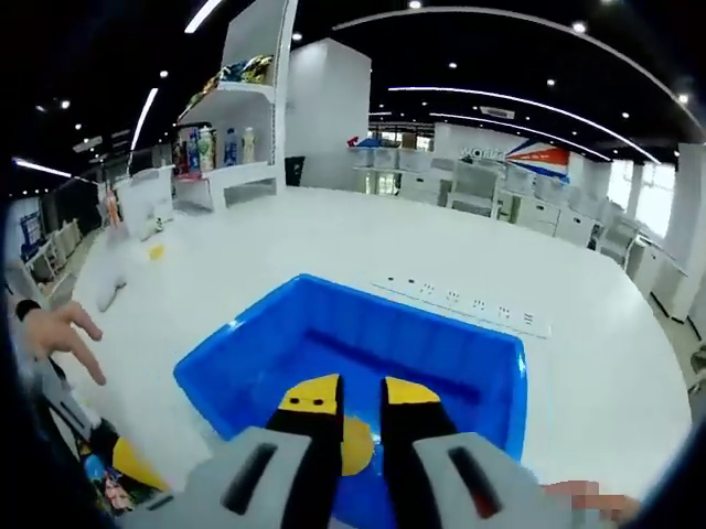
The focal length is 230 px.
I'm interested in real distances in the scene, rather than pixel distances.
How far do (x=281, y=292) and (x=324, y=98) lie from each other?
112.59 inches

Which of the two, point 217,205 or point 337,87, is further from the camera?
point 337,87

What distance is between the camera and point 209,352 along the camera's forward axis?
0.140 metres

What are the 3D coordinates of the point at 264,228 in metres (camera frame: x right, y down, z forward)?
(-0.275, -0.101, 0.591)

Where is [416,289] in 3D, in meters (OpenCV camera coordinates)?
(0.081, 0.037, 0.355)

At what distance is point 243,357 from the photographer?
17.4 centimetres

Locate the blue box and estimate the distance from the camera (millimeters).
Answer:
(462, 353), 177 millimeters

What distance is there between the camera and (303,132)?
2388mm

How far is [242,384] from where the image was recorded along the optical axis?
172mm

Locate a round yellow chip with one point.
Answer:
(356, 446)

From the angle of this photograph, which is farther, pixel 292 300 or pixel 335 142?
pixel 335 142

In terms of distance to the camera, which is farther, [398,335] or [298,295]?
[298,295]

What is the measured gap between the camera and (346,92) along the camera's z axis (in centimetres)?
246.8

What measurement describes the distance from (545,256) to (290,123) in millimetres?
2957

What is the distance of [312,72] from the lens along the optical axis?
202.9 centimetres

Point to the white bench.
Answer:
(618, 319)

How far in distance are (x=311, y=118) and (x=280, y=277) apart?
2.630 m

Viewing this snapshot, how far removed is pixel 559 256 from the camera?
49.9 cm

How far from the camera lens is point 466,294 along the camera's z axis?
0.340 meters

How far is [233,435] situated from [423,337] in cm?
16.4
